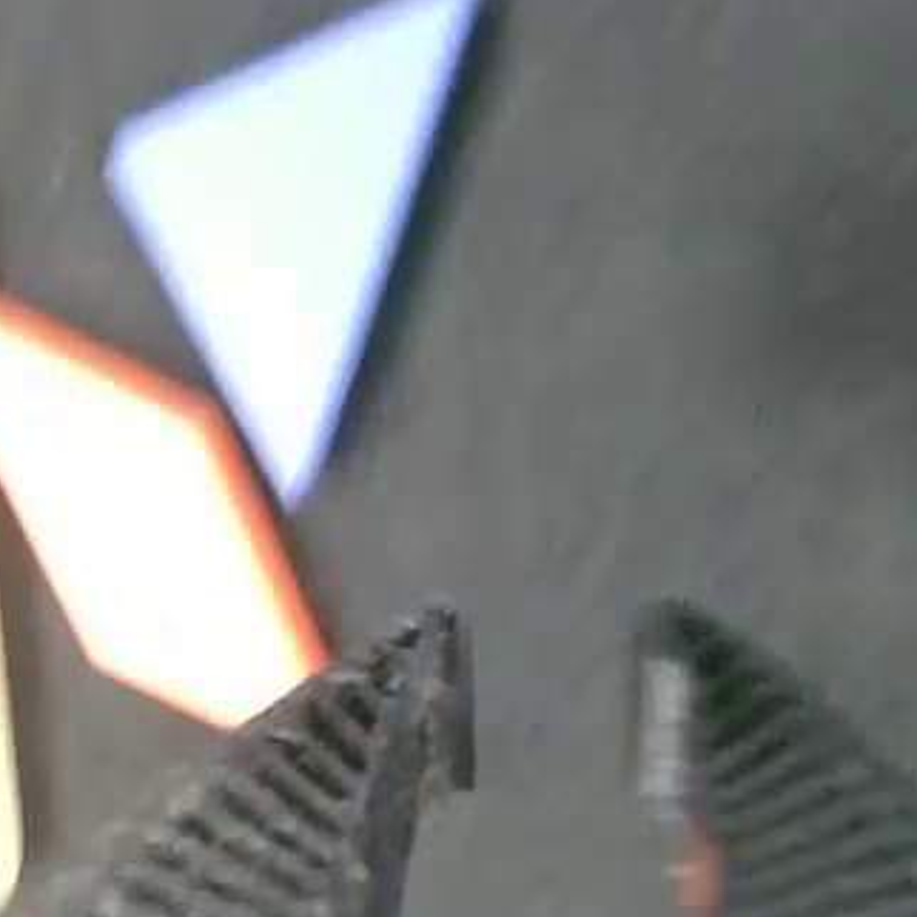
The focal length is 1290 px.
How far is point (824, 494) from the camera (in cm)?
16.1
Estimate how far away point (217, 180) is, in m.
0.146
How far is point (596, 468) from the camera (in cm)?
16.1
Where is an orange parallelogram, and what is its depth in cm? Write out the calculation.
Position in the image: (129, 531)
Opposite edges: (26, 543), (233, 436)
Size in the image = √((233 - 26)² + (543 - 436)²) = 233 px
Real size ≈ 3.1 cm
Depth = focal length × real size / size in the image = 1290 × 3.1 / 233 = 17.2 cm
